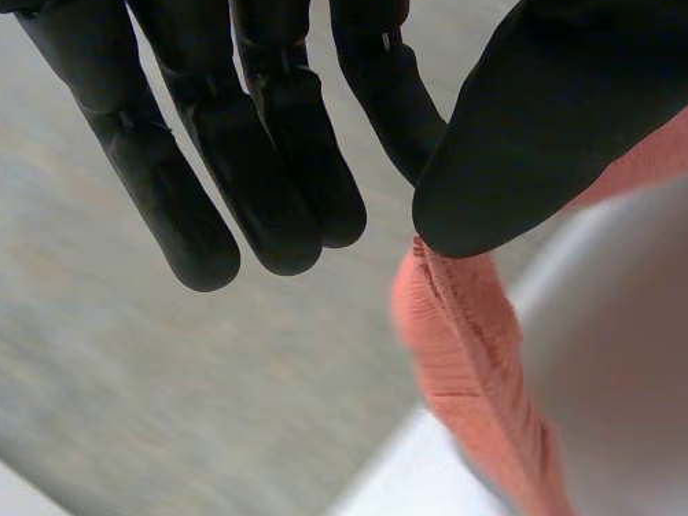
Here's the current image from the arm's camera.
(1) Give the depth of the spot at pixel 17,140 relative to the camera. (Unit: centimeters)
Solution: roughly 56.4 cm
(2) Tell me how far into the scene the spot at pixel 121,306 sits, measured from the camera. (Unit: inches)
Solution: roughly 22.5 in
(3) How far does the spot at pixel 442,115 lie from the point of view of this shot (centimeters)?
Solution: roughly 63.3 cm
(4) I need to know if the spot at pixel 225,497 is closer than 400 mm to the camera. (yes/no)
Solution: no
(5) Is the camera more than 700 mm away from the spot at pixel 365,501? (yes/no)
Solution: no
